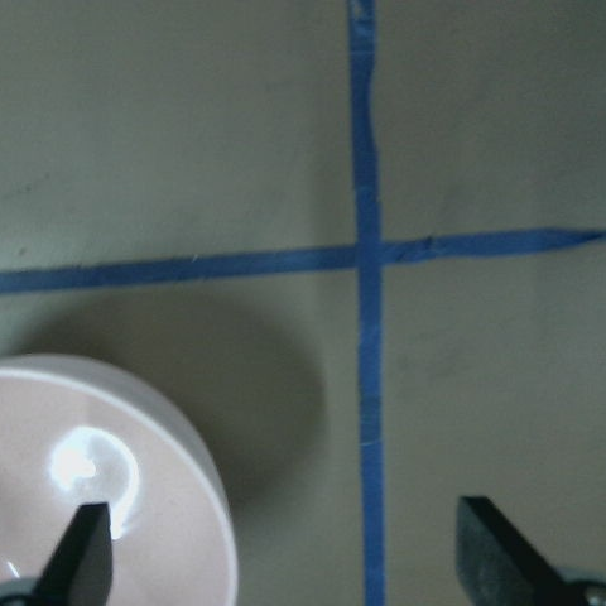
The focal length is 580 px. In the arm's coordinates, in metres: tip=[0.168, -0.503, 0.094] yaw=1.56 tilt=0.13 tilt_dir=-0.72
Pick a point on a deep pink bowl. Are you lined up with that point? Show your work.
Deep pink bowl: at (18, 505)
Where the gripper would land: (283, 394)
Offset right in the picture ≈ -0.123 m
Offset up in the picture ≈ -0.055 m
Picture right, in the arm's axes = (cos(yaw), sin(yaw)) = (cos(1.56), sin(1.56)) = (0.011, 1.000)
Picture up, in the arm's axes = (-sin(yaw), cos(yaw)) = (-1.000, 0.011)
Move = offset right × picture right + offset up × picture up = -0.123 × (0.011, 1.000) + (-0.055) × (-1.000, 0.011) = (0.054, -0.124) m
Target = tip + move = (0.168, -0.503) + (0.054, -0.124) = (0.222, -0.627) m
Length of the move = √(0.054² + (-0.124)²) = 0.135 m
Lined up (within 0.02 m)? 0.135 ≥ 0.02, so no
